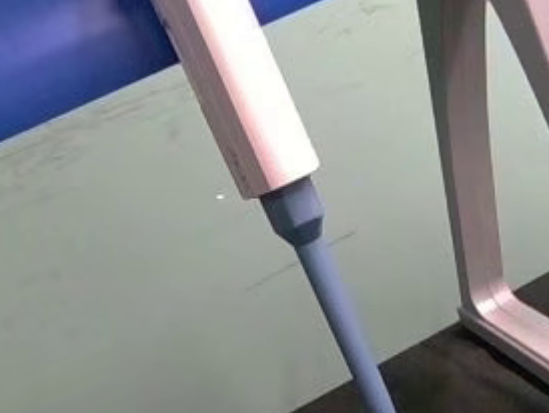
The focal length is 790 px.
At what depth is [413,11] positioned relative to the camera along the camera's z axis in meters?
0.750

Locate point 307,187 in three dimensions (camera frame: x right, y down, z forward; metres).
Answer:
(0.009, -0.005, 0.234)

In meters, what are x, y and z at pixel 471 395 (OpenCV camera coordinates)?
(0.096, 0.093, 0.381)

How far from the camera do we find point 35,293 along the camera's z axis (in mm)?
659

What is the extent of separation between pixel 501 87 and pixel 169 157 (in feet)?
1.149

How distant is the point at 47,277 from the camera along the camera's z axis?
66.0cm

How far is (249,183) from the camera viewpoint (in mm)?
226

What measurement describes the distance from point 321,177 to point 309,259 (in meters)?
0.506

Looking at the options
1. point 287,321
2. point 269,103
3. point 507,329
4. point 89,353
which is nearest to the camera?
point 269,103

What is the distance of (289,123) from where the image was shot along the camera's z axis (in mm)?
226

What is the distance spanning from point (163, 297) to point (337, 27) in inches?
11.17

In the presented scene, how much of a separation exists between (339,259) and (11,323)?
310 mm

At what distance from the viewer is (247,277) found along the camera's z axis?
72.9 centimetres

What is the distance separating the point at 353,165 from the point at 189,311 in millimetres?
205

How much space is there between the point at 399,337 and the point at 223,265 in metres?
0.212

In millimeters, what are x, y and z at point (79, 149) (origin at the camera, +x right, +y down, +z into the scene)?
(-160, -46, 649)

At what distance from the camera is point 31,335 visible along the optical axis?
664 mm

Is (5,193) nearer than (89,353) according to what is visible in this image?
Yes

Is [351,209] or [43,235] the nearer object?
[43,235]

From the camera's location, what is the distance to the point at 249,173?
0.225m

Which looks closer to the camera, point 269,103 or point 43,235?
point 269,103

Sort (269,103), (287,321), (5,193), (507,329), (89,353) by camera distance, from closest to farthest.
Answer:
1. (269,103)
2. (507,329)
3. (5,193)
4. (89,353)
5. (287,321)

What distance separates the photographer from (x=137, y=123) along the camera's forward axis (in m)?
0.663
